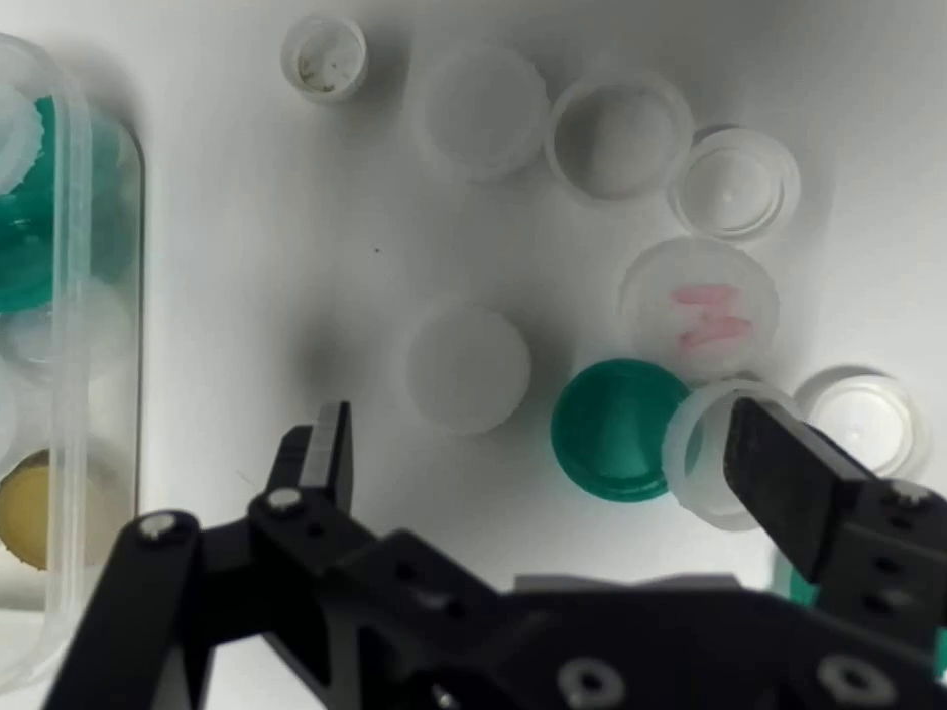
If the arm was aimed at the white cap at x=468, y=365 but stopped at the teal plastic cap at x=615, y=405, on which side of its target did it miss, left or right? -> right
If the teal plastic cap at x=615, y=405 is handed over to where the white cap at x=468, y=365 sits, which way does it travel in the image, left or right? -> left
